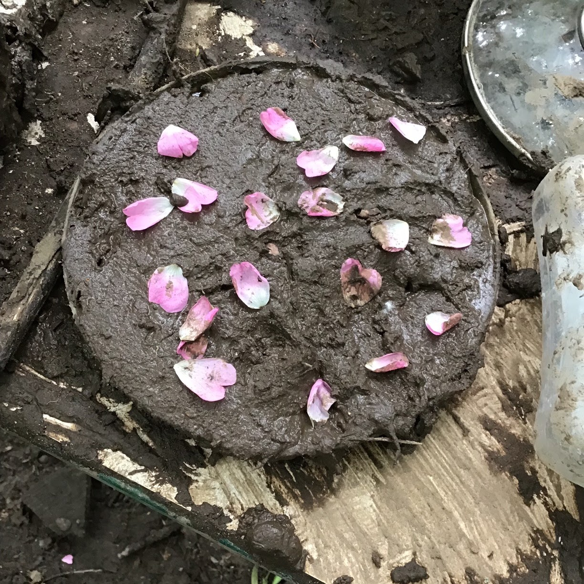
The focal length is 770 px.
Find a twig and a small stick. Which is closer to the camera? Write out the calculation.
Twig: at (395, 441), depth ≈ 41.2 cm
Small stick: at (75, 572), depth ≈ 57.6 cm
Compare the depths: 41.2 < 57.6
Closer to the camera: twig
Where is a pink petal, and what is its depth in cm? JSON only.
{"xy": [206, 377], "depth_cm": 40.8}
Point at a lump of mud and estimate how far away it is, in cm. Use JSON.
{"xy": [292, 273], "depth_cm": 42.9}
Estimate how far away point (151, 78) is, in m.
0.51
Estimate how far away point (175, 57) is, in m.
0.54
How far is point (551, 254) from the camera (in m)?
0.45
